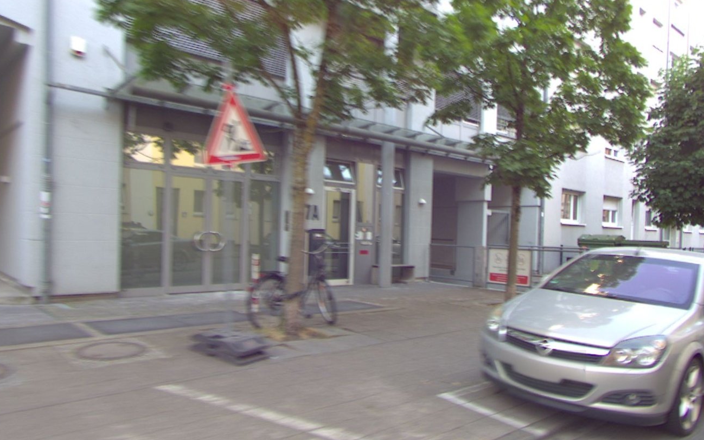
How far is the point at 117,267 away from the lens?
9581mm

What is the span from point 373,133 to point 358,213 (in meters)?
4.62

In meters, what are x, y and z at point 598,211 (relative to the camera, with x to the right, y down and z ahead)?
(9.97, -0.30, 22.19)

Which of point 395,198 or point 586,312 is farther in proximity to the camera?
point 395,198

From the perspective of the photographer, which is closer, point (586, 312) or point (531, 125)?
point (586, 312)

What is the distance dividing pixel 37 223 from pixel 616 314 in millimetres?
8394

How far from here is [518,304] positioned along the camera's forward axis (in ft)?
16.7

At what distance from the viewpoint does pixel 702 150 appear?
16.1m

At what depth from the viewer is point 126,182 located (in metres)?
9.72

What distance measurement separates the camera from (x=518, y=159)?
901 centimetres

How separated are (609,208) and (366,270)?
15231 millimetres

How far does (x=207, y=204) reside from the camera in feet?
35.4

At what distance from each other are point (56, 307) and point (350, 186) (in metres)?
7.07

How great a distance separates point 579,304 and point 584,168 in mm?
18156

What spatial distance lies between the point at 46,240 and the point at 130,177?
1.82 m

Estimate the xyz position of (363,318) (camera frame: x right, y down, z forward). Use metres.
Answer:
(0.18, 1.43, 8.10)

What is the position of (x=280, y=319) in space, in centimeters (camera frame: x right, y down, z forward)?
(-89, 120, 668)

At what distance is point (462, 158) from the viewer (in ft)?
53.3

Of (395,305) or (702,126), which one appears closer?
(395,305)

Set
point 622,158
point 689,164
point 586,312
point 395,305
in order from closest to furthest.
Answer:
1. point 586,312
2. point 395,305
3. point 689,164
4. point 622,158

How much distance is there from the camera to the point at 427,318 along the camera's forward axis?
8319mm

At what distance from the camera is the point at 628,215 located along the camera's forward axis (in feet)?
79.3

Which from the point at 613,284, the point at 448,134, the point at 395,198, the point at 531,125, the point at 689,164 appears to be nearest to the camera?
the point at 613,284
